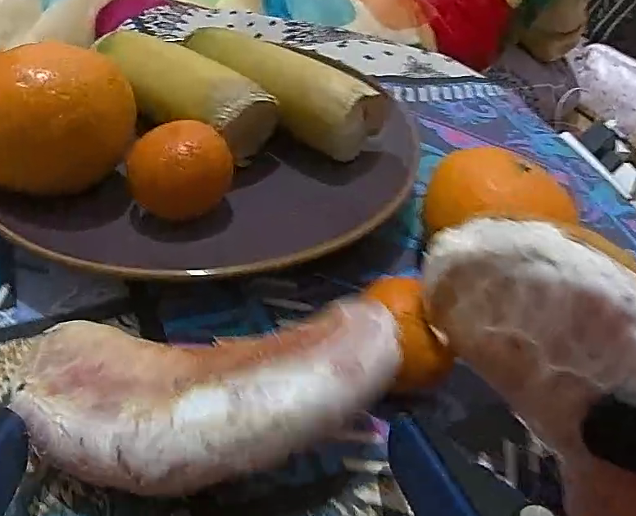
> Looking at this photo, is point (524, 356) farther from the camera than point (485, 427)? Write 1 for yes and 0 for no.
0
> distance camera point (93, 227)
Use a full sentence.
From where the picture was taken, point (93, 227) is about 162 mm away.
> For the log: distance between point (588, 451) and point (524, 356)? Use a full sentence.
The direct distance between point (588, 451) and point (524, 356) works out to 30 mm.
> Between point (588, 451) and point (411, 271), which is nearer the lens? Use a full sentence.
Between point (411, 271) and point (588, 451), the one more in the foreground is point (588, 451).
> What distance is there between point (485, 427) and point (93, 227)? Use a full sentence.
Point (485, 427) and point (93, 227) sit about 145 mm from each other.
> For my depth test, please say which of point (75, 371) and point (570, 108) is the farther object. Use a full sentence.
Of point (75, 371) and point (570, 108), the more remote from the camera is point (570, 108).
> Checking: how far is point (411, 271) from point (570, 108)? Use a full sentence.
A string stretched from point (411, 271) to point (570, 108) would measure 742 mm.
